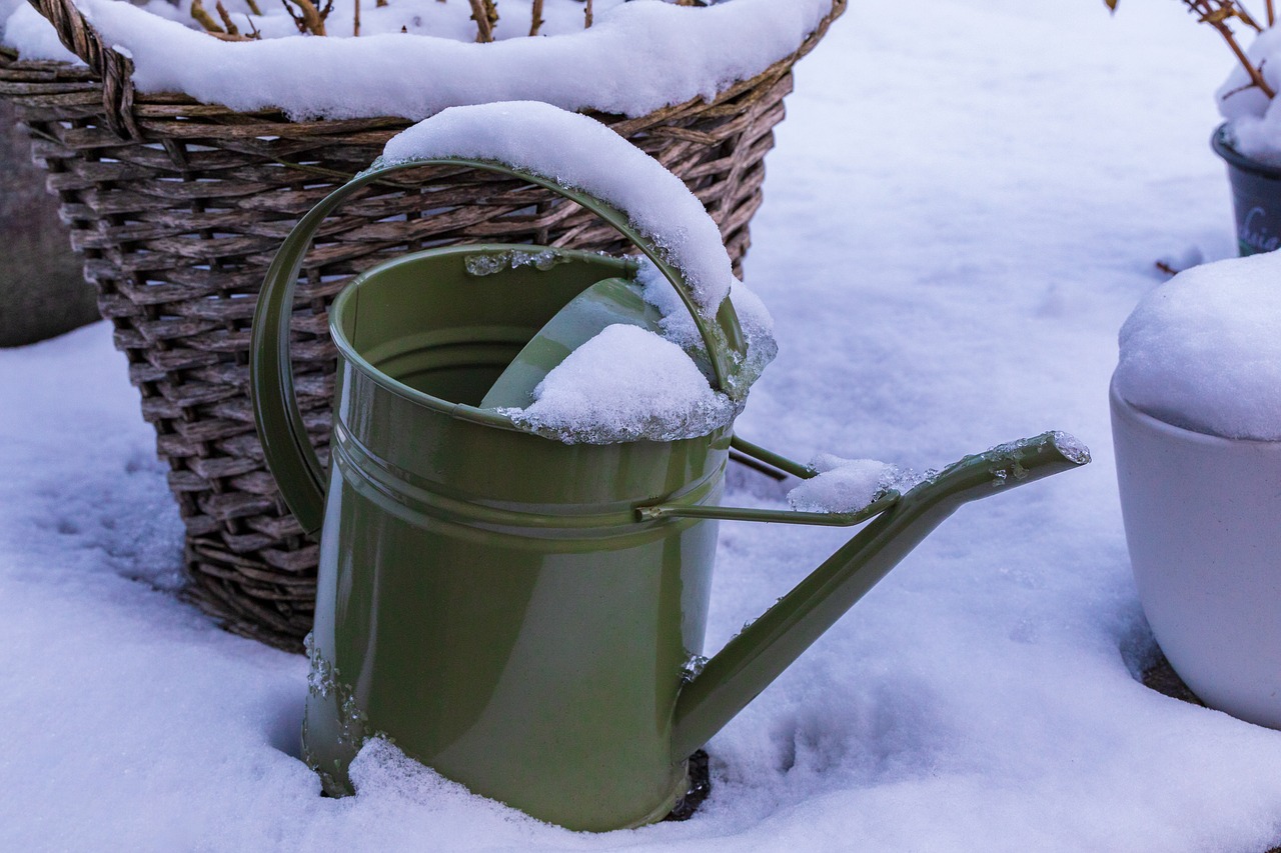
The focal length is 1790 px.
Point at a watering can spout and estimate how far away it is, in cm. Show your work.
Position in the image: (852, 579)
Edge pixels: (672, 740), (1064, 433)
Apparent size = √((1064 - 672)² + (740 - 433)²) = 498 px
Real size ≈ 23.0 cm
Distance = focal length × real size / apparent size = 1790 × 23.0 / 498 = 82.7 cm
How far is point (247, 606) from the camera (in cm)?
108.8
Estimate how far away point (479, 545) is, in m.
0.784
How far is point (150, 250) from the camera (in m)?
0.964
